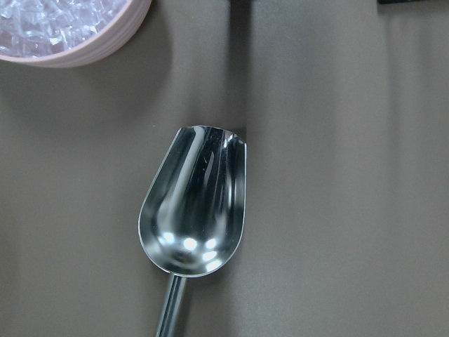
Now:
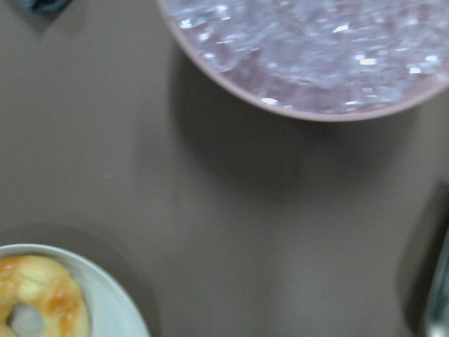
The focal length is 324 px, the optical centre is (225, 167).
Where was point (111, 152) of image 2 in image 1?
out of view
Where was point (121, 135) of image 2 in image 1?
out of view
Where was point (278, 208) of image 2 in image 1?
[82, 142]
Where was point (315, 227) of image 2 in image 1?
[109, 156]
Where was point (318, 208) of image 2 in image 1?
[111, 141]
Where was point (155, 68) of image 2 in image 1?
out of view
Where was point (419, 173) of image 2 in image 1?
[185, 112]
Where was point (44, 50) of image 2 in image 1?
out of view
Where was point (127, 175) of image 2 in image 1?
out of view
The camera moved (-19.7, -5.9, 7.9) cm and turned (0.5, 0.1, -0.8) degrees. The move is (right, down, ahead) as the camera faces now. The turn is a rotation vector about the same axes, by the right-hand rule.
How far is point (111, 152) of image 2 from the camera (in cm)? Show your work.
In image 1: out of view, so can't triangulate
Estimated depth ≈ 28.1 cm
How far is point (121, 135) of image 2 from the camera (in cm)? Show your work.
In image 1: out of view, so can't triangulate
Estimated depth ≈ 28.0 cm
